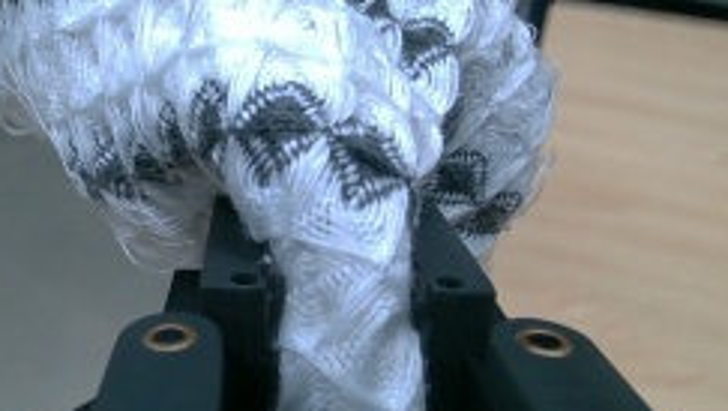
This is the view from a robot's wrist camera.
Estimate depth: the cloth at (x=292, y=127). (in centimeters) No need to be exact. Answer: approx. 8cm
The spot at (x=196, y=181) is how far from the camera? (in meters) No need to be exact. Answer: approx. 0.10m
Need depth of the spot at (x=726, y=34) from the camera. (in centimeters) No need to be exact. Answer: approx. 48cm
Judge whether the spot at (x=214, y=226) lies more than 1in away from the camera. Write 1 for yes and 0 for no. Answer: 1
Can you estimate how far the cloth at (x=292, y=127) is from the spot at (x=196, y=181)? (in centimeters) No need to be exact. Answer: approx. 2cm
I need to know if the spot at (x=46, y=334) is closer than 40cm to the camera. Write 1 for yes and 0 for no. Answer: 1
